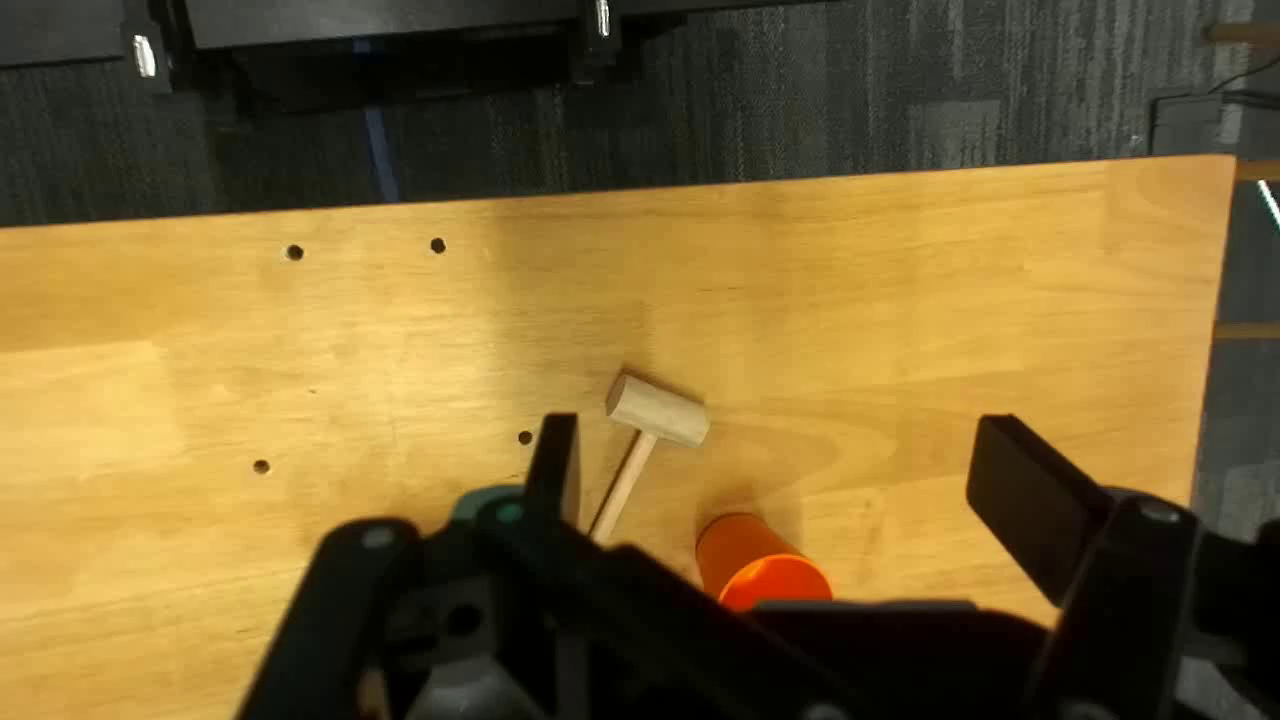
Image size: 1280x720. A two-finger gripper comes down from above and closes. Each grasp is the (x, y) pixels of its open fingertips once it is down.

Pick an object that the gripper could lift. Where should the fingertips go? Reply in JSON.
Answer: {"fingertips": [[613, 449], [656, 465]]}

